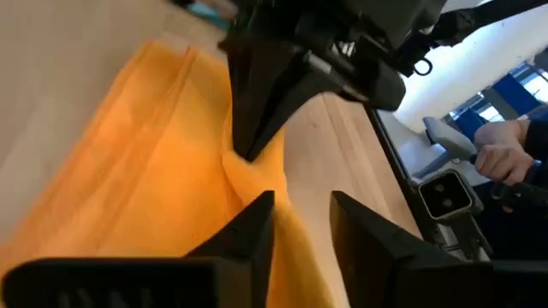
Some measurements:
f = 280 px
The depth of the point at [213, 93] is 22.1 cm.
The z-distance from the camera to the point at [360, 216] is 8.0 cm.
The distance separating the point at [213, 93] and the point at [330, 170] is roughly 12.5 cm.
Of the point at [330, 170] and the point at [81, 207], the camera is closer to the point at [81, 207].
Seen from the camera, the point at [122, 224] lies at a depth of 12.9 cm.
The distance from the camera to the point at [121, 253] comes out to 12.2 cm.
